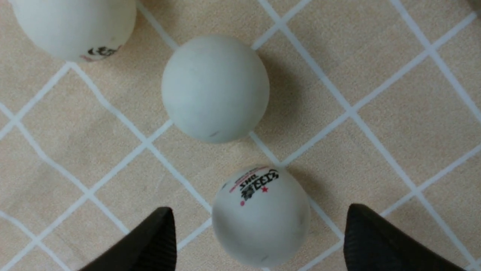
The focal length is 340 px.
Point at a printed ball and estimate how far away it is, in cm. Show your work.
Position in the image: (261, 210)
Edges: (227, 253), (296, 180)
Span in the image = √((296 − 227)² + (253 − 180)²) = 100 px
True span ≈ 3.8 cm
Depth = focal length × true span / span in the image = 340 × 3.8 / 100 = 12.9 cm
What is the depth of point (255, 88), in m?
0.116
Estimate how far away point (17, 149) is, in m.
0.159
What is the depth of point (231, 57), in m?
0.113
